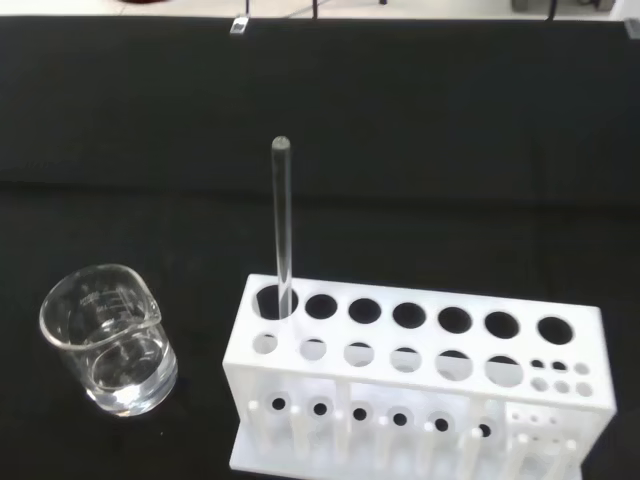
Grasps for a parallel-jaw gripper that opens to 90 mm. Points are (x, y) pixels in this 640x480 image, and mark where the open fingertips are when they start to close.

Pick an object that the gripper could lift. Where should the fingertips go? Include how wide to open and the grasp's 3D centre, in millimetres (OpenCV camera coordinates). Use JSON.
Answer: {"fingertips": [[41, 362], [166, 295]], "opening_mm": 89, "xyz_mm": [-146, 58, 416]}

